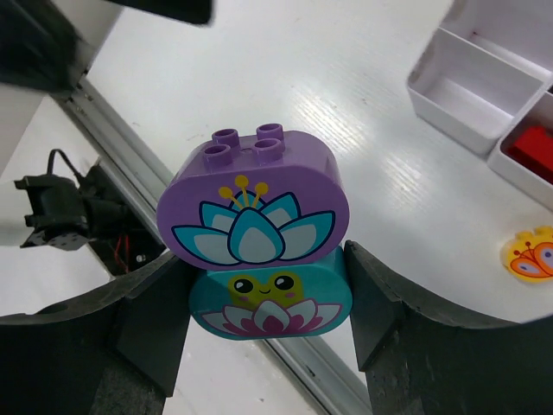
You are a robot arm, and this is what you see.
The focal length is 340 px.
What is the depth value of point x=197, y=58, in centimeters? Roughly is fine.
About 49 centimeters from the camera.
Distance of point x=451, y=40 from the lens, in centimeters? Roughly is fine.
I'd estimate 28 centimeters.
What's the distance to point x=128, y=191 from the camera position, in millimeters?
About 522 millimeters from the camera.
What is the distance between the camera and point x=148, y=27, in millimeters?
Point x=148, y=27 sits about 531 millimeters away.
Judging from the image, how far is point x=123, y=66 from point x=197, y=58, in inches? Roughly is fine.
The distance is about 6 inches.
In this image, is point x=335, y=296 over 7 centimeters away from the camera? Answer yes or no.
yes
